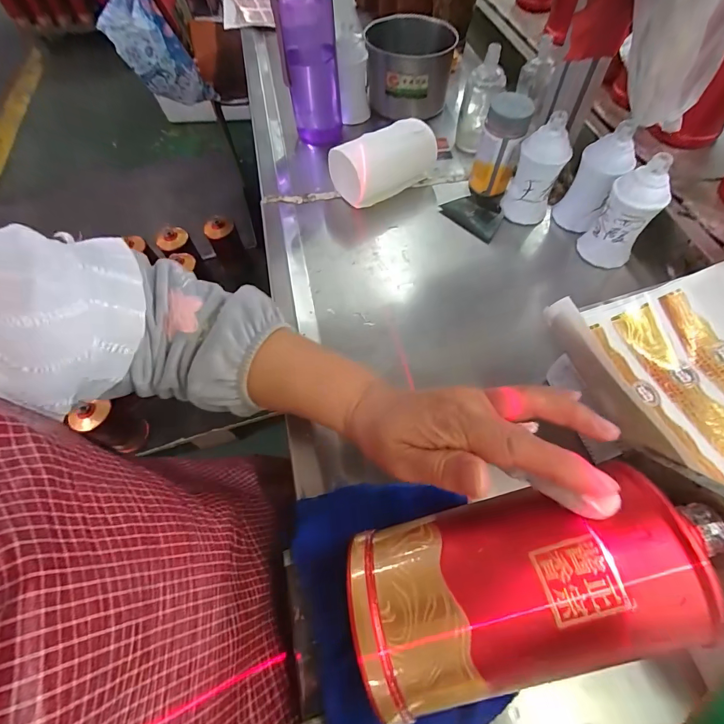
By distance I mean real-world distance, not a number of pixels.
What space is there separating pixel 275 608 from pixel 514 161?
544 millimetres

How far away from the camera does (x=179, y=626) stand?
19.0 cm

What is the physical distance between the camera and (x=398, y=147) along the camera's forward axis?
1.581 ft

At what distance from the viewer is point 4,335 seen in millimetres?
195

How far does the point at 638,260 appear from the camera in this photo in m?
0.463

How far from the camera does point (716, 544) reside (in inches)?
7.55

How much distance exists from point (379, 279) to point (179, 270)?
215 millimetres

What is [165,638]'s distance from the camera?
181 millimetres

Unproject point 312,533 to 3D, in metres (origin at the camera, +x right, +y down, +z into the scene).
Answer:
(-0.034, 0.121, 0.267)

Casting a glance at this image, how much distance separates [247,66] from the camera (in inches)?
42.78

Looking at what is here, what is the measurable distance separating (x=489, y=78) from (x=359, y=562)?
0.581m

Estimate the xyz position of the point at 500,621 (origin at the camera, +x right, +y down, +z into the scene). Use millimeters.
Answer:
(64, 118, 170)

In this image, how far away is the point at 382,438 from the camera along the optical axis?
0.739ft

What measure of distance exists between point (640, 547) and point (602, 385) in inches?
4.54

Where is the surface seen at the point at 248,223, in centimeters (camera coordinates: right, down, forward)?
(-36.0, -44.4, 121.2)

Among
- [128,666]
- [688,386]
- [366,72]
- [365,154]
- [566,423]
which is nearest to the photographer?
[128,666]

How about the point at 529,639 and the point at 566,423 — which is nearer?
the point at 529,639

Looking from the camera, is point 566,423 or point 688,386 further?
point 688,386

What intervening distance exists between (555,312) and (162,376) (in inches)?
11.49

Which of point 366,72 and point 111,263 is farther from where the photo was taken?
point 366,72

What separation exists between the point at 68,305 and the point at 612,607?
1.043ft

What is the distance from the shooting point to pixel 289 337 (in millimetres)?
294

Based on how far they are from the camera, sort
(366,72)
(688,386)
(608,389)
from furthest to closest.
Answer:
1. (366,72)
2. (688,386)
3. (608,389)
